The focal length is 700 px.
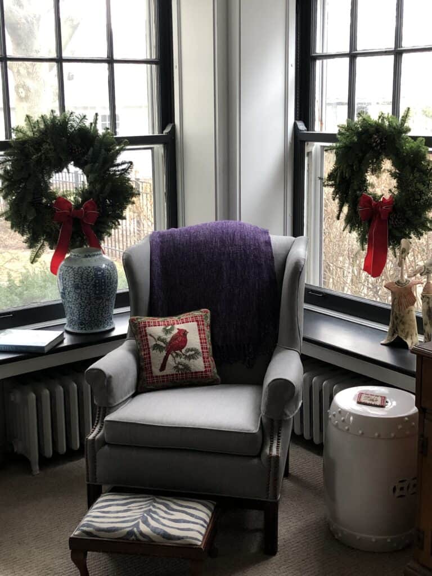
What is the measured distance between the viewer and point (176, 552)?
208 cm

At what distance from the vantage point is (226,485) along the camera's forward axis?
2361 millimetres

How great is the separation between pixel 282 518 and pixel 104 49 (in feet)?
7.19

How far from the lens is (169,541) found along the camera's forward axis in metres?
2.08

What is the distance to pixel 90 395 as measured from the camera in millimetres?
3082

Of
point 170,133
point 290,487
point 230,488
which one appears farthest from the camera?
point 170,133

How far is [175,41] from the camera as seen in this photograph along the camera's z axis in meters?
3.37

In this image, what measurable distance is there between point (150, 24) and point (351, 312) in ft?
5.48

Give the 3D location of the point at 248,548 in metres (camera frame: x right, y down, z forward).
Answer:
(0.11, 0.91, 2.46)

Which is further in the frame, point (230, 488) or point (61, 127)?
point (61, 127)

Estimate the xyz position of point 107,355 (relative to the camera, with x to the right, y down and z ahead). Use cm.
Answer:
(-40, 25, 262)

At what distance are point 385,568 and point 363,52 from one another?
6.79ft

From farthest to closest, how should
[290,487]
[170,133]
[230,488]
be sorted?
[170,133] → [290,487] → [230,488]

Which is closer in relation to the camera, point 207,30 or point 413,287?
point 413,287

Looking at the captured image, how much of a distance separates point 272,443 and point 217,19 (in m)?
1.94

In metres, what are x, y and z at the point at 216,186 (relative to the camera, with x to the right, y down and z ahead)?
(0.00, -0.49, 3.37)

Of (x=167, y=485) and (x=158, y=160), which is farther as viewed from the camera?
(x=158, y=160)

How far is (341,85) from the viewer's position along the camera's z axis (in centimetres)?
319

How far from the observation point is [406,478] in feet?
7.70

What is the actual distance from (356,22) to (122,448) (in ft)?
6.72

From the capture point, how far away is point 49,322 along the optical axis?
3234 mm

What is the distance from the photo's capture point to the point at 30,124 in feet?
9.65

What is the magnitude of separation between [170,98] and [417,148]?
1325 mm
